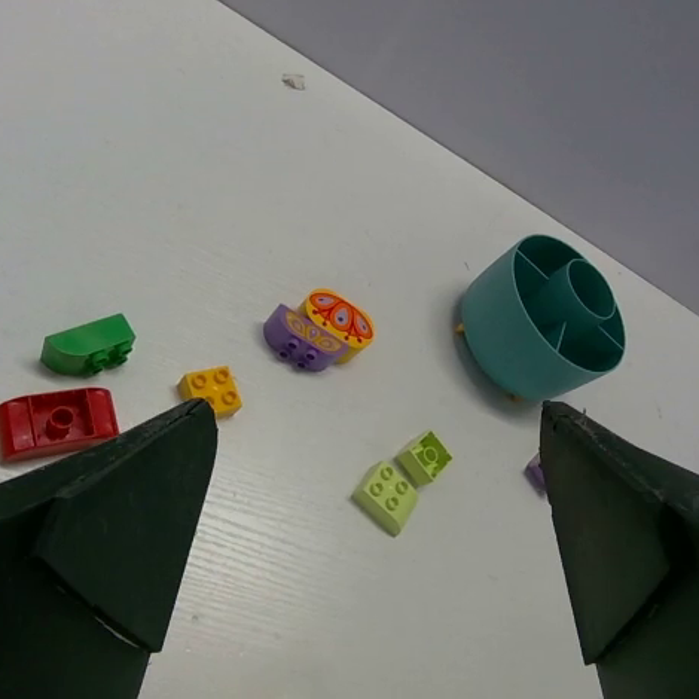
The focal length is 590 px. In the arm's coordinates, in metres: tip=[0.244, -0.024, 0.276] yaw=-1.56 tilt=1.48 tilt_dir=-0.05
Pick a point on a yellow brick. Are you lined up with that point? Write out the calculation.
Yellow brick: pixel (214, 385)
Going straight down, the gripper lands at: (129, 585)
Offset right in the picture ≈ 0.019 m
Offset up in the picture ≈ 0.128 m
Picture right, in the arm's axes = (cos(yaw), sin(yaw)) = (cos(-1.56), sin(-1.56)) = (0.011, -1.000)
Picture up, in the arm's axes = (-sin(yaw), cos(yaw)) = (1.000, 0.011)
Move = offset right × picture right + offset up × picture up = 0.019 × (0.011, -1.000) + 0.128 × (1.000, 0.011) = (0.128, -0.018) m
Goal = tip + move = (0.244, -0.024) + (0.128, -0.018) = (0.372, -0.042) m
Distance to move = √(0.128² + (-0.018)²) = 0.129 m
Lined up (within 0.02 m)? 0.129 ≥ 0.02, so no
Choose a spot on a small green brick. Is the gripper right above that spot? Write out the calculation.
Small green brick: pixel (385, 497)
Going straight down, the gripper lands at: (129, 585)
Offset right in the picture ≈ 0.160 m
Offset up in the picture ≈ 0.078 m
Picture right, in the arm's axes = (cos(yaw), sin(yaw)) = (cos(-1.56), sin(-1.56)) = (0.011, -1.000)
Picture up, in the arm's axes = (-sin(yaw), cos(yaw)) = (1.000, 0.011)
Move = offset right × picture right + offset up × picture up = 0.160 × (0.011, -1.000) + 0.078 × (1.000, 0.011) = (0.080, -0.159) m
Goal = tip + move = (0.244, -0.024) + (0.080, -0.159) = (0.324, -0.183) m
Distance to move = √(0.080² + (-0.159)²) = 0.178 m
Lined up (within 0.02 m)? 0.178 ≥ 0.02, so no
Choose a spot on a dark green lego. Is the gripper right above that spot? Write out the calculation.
Dark green lego: pixel (98, 345)
Going straight down, the gripper lands at: (129, 585)
Offset right in the picture ≈ -0.057 m
Offset up in the picture ≈ 0.127 m
Picture right, in the arm's axes = (cos(yaw), sin(yaw)) = (cos(-1.56), sin(-1.56)) = (0.011, -1.000)
Picture up, in the arm's axes = (-sin(yaw), cos(yaw)) = (1.000, 0.011)
Move = offset right × picture right + offset up × picture up = -0.057 × (0.011, -1.000) + 0.127 × (1.000, 0.011) = (0.126, 0.058) m
Goal = tip + move = (0.244, -0.024) + (0.126, 0.058) = (0.370, 0.034) m
Distance to move = √(0.126² + 0.058²) = 0.139 m
Lined up (within 0.02 m)? 0.139 ≥ 0.02, so no
